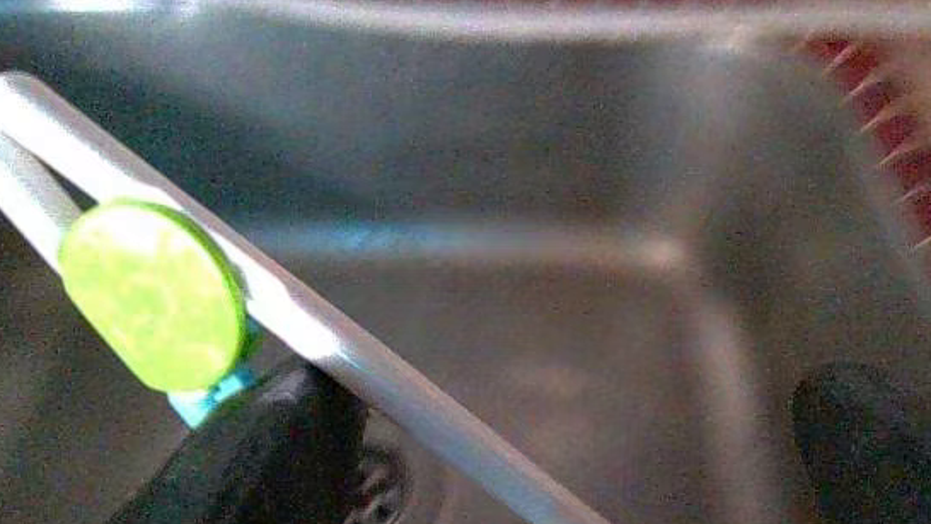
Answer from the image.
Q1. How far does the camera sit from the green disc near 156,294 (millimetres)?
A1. 81 mm

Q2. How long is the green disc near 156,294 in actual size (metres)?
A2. 0.027 m

